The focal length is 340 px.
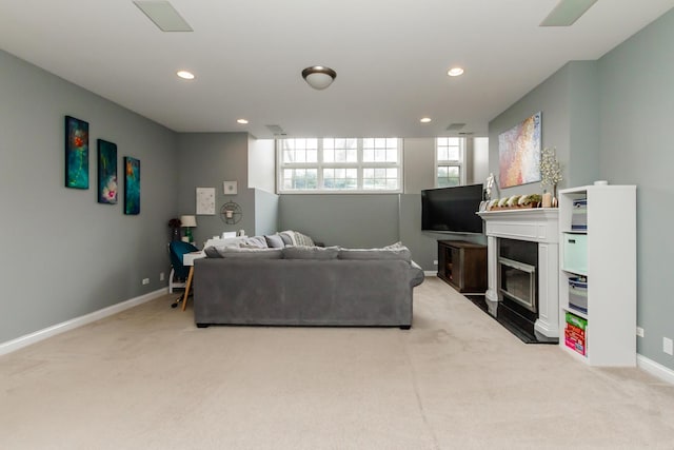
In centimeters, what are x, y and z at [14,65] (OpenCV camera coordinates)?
(-291, -144, 303)

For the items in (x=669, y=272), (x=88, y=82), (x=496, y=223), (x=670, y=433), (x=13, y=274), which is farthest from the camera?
(x=496, y=223)

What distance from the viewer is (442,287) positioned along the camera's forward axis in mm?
5816

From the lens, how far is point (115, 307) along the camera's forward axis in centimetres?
424

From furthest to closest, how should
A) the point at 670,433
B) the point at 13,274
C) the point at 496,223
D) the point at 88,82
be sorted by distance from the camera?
the point at 496,223 > the point at 88,82 > the point at 13,274 > the point at 670,433

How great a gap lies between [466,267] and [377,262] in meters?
2.49

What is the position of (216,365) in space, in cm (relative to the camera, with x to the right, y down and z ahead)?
(-96, 112, 269)

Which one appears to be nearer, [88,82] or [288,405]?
[288,405]

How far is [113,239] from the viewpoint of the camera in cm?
427

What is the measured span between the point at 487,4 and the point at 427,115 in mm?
2458

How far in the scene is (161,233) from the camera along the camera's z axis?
5.29m

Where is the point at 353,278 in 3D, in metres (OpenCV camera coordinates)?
(0.17, 0.57, 3.55)

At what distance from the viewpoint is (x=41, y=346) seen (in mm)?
3105

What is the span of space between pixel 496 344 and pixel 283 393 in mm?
2050

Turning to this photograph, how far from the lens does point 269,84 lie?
12.1 ft

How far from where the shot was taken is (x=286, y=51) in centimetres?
296

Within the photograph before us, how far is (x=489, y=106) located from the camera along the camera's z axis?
4.41 meters

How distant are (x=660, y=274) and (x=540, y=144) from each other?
1741 mm

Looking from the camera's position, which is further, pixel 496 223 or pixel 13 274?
pixel 496 223

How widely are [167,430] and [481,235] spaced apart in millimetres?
5509

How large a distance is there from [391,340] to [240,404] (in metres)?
1.59

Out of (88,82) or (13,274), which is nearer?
(13,274)

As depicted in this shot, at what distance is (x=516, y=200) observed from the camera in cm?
391
